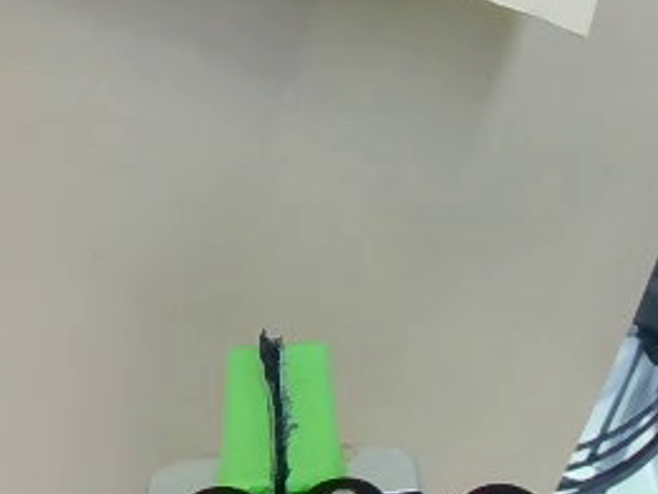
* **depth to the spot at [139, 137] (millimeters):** 382
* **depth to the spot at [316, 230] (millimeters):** 398
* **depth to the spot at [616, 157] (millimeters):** 405
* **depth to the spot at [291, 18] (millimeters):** 379
